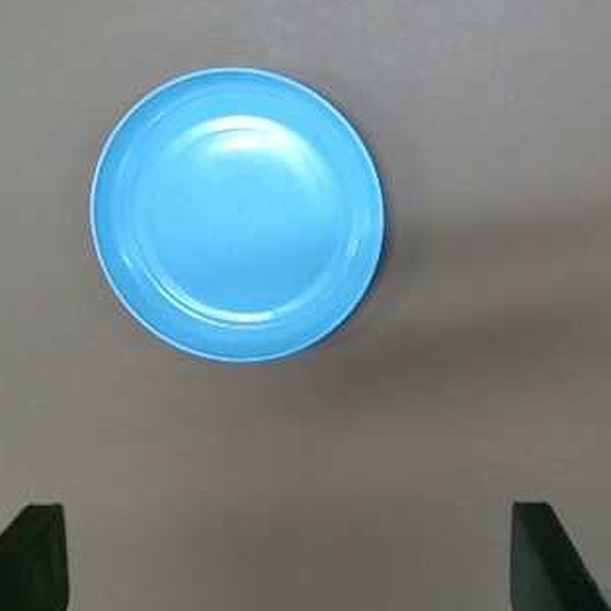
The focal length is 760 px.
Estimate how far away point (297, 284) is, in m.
0.528
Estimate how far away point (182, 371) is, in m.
0.554
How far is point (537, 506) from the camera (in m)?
0.143
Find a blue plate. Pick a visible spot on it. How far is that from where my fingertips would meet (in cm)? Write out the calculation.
Where the fingertips would meet: pixel (290, 519), depth ≈ 16.4 cm
Blue plate: pixel (237, 215), depth ≈ 52.4 cm
Forward = object depth − fingertip depth = 52.4 − 16.4 = 36.0 cm
Right of the fingertips ≈ -5.9 cm
Down from the fingertips ≈ -7.4 cm
Distance = √(forward² + right² + down²) = √(36.0² + (-5.9)² + (-7.4)²) = 37.2 cm
